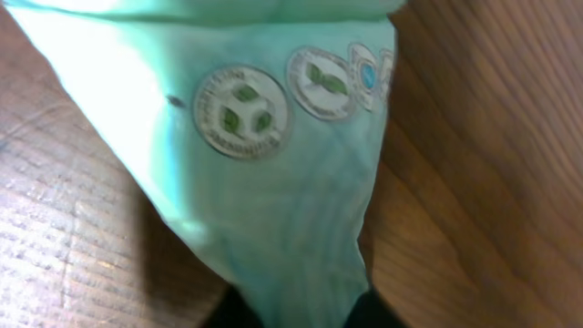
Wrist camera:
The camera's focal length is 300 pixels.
What's the camera's distance to point (428, 237)? Roughly is fine. Use a full sentence.
The picture puts point (428, 237) at a depth of 129 millimetres.

Tell me: point (564, 89) or point (21, 128), which is nearer the camera? Use a full sentence.
Of point (564, 89) and point (21, 128), the camera is closer to point (21, 128).

Depth reading at point (108, 272)? Roughly is fine. Use a full sentence.
In camera coordinates, point (108, 272) has a depth of 84 millimetres.

I'd like the distance from the camera to point (555, 113). Roughly is fine. Use a full sentence.
Relative to the camera, point (555, 113) sits at a depth of 147 millimetres.

What is the depth value of point (525, 210)? Roughly is fine. Use a full sentence.
Point (525, 210) appears at a camera distance of 154 millimetres.

distance camera point (542, 38)
Roughly is fine. Use a full sentence.
Point (542, 38) lies at roughly 132 millimetres from the camera.

